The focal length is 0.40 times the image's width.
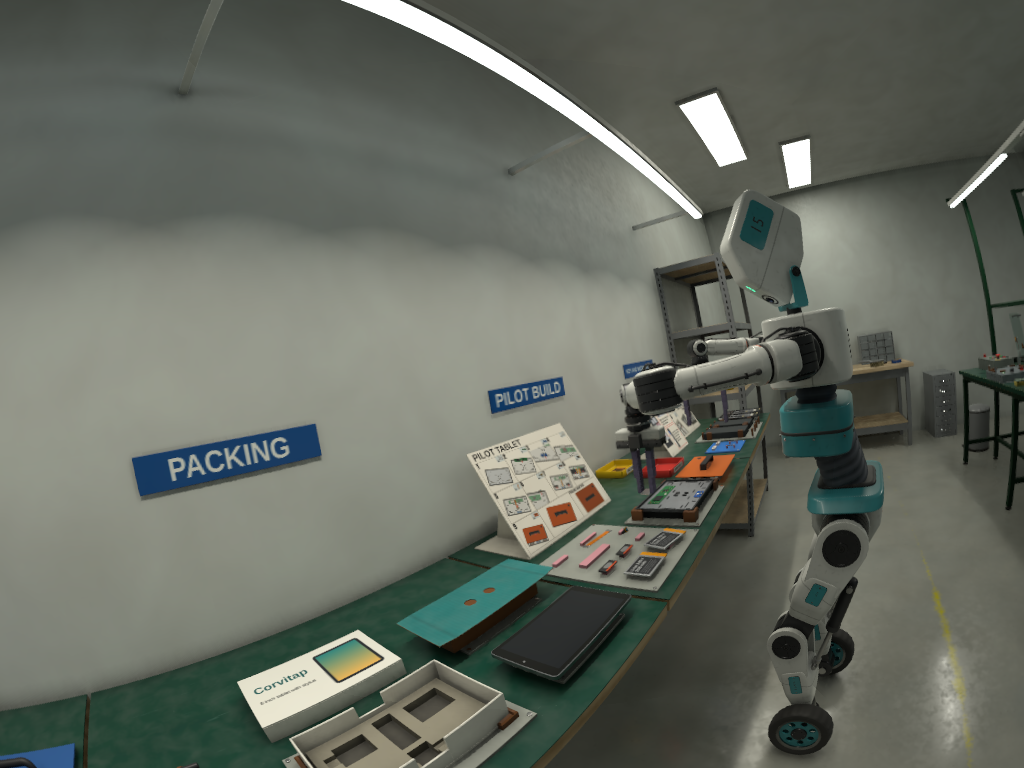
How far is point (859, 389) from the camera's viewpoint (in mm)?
3342

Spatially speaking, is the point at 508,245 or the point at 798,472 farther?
the point at 798,472

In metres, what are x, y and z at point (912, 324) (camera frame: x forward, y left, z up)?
(2.851, -4.175, 0.620)

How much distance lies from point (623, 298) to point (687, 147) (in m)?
1.708

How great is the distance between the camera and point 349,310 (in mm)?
906

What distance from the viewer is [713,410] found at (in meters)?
3.171

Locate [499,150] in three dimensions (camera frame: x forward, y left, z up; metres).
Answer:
(1.422, 0.048, 0.899)

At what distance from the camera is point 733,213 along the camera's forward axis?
2.932 ft

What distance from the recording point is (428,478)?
3.350ft

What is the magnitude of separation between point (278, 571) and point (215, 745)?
40.6 cm

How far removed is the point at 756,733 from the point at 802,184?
461.1 centimetres

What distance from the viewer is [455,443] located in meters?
1.105

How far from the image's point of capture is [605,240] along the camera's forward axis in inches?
78.70

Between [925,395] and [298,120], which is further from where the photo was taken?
[925,395]

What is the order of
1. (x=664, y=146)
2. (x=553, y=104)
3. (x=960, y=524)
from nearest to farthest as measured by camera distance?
1. (x=553, y=104)
2. (x=960, y=524)
3. (x=664, y=146)

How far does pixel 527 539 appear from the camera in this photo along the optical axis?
95.8 centimetres

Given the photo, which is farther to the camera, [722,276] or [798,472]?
[798,472]

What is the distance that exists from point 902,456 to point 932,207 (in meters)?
2.679

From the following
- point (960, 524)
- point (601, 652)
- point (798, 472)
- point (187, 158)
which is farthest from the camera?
point (798, 472)

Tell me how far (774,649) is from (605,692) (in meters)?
0.734

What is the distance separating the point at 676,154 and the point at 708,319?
1532 millimetres

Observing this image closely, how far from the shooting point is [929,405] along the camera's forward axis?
8.738 feet

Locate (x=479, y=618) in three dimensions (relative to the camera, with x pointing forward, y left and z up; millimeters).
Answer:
(608, 54, -387)
